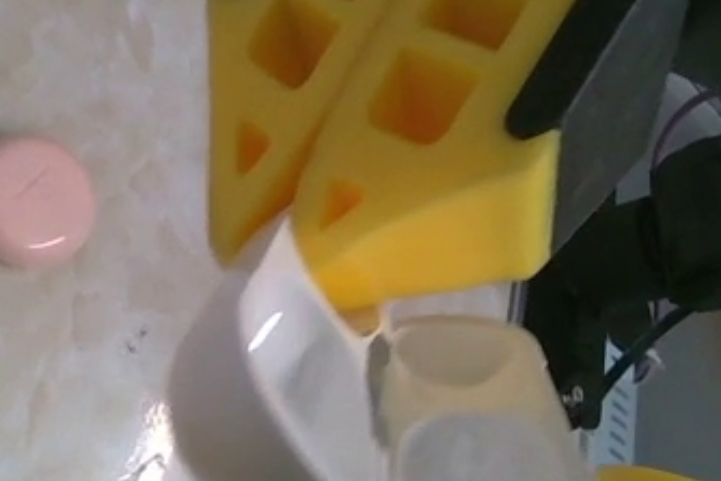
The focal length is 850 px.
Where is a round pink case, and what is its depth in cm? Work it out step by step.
Pixel: (29, 201)
Edge pixels: (28, 134), (28, 268)
Size in the image = 268 - 134 = 134 px
Real size ≈ 4.9 cm
Distance = focal length * real size / size in the image = 850 * 4.9 / 134 = 31.1 cm
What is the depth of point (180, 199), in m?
0.372
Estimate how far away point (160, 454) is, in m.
0.330
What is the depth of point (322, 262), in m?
0.101
